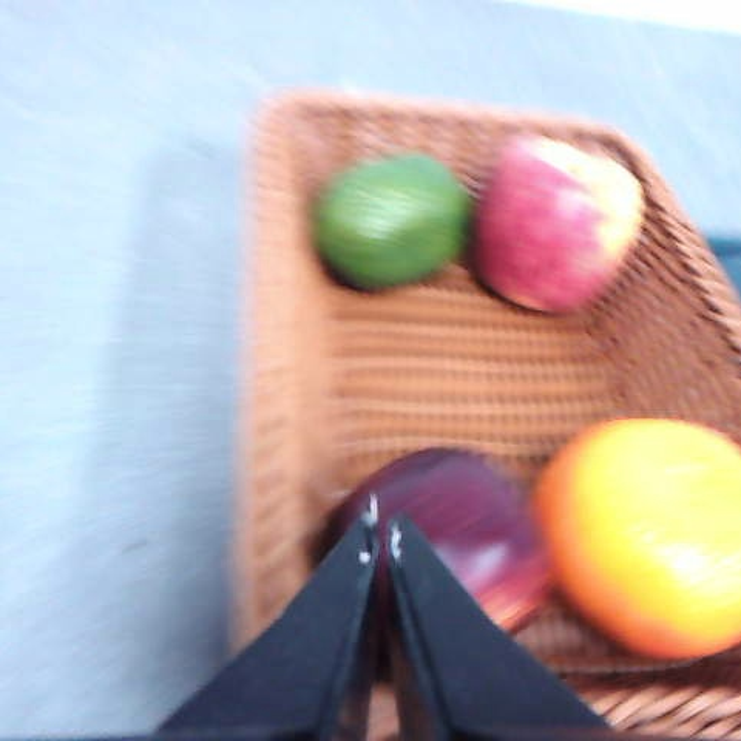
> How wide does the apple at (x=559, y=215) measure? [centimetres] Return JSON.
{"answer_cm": 7.0}
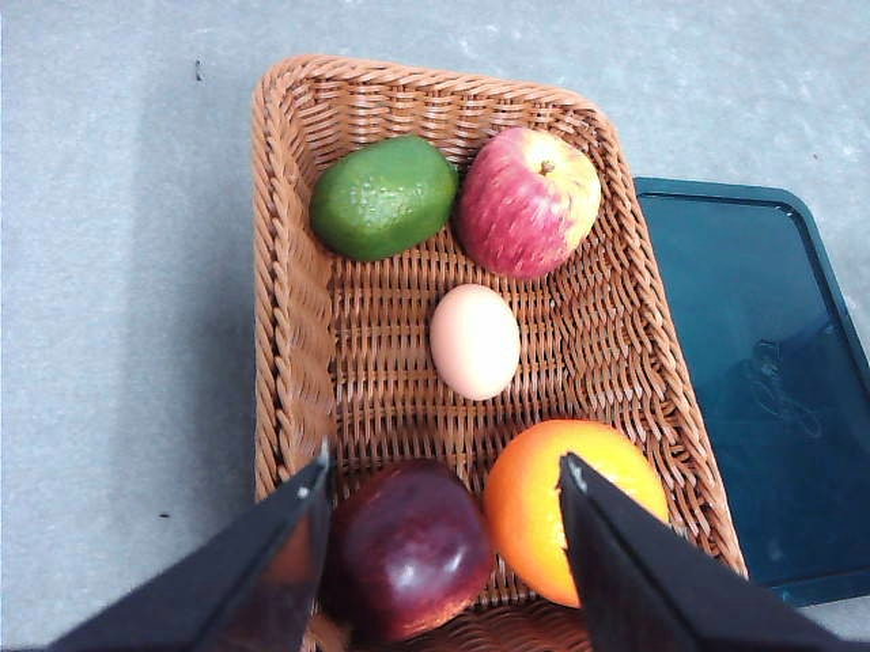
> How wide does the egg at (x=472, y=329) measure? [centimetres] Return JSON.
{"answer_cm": 4.4}
